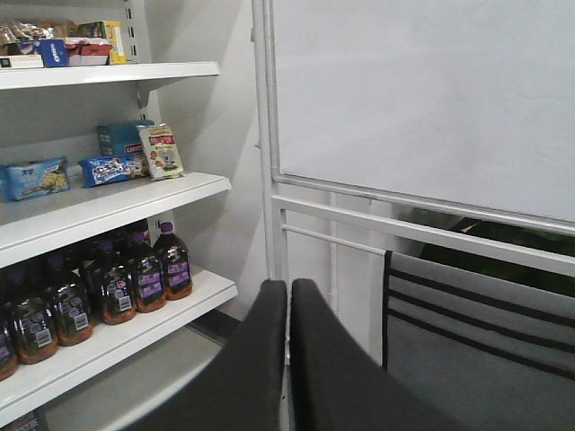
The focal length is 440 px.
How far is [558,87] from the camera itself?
529mm

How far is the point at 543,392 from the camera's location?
0.63 m

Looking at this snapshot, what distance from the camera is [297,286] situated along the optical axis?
111 millimetres

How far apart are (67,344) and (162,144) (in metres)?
0.54

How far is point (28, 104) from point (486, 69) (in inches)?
41.38

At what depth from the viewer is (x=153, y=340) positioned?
1.06m

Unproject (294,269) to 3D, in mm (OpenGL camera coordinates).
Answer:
(29, -210, -1384)

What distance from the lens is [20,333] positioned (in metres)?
0.92

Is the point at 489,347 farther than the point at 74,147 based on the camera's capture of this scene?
No

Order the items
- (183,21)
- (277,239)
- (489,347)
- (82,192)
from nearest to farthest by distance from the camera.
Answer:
(489,347) → (277,239) → (82,192) → (183,21)

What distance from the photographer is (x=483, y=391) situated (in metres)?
0.69

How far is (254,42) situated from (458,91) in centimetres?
36.8

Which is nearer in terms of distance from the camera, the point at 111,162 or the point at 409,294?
the point at 409,294

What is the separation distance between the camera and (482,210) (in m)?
0.62

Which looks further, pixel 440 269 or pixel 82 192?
pixel 82 192

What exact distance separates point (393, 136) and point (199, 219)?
3.464 ft

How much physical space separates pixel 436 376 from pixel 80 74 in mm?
831

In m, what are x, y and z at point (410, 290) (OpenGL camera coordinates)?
(0.203, -0.143, -0.723)

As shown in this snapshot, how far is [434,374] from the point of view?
2.418ft

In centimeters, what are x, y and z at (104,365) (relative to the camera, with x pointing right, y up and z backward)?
(-39.4, -35.6, -98.3)

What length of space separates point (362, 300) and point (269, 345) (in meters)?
1.20

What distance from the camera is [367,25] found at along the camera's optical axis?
0.66 metres

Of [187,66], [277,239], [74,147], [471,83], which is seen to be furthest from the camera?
[74,147]
